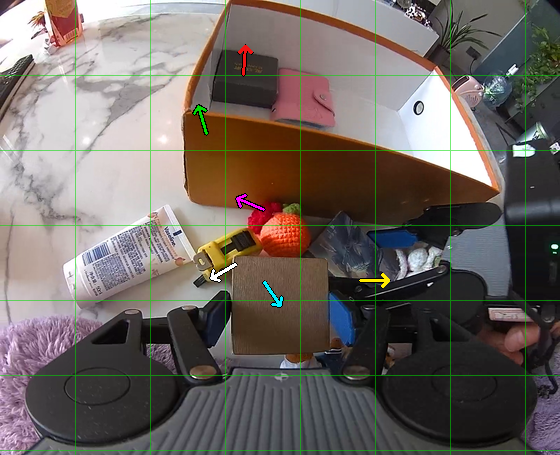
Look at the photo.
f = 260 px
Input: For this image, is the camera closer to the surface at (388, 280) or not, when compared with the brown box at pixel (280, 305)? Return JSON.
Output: {"value": false}
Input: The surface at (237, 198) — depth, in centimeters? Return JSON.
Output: {"value_cm": 22.4}
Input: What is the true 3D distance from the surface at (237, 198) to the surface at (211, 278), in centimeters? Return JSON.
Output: {"value_cm": 7.4}
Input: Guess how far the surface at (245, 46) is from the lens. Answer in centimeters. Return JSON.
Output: {"value_cm": 26.9}
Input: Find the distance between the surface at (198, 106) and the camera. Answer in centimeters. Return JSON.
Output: {"value_cm": 18.8}
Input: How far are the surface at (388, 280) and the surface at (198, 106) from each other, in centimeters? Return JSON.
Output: {"value_cm": 22.9}
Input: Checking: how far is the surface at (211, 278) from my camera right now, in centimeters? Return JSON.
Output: {"value_cm": 19.0}
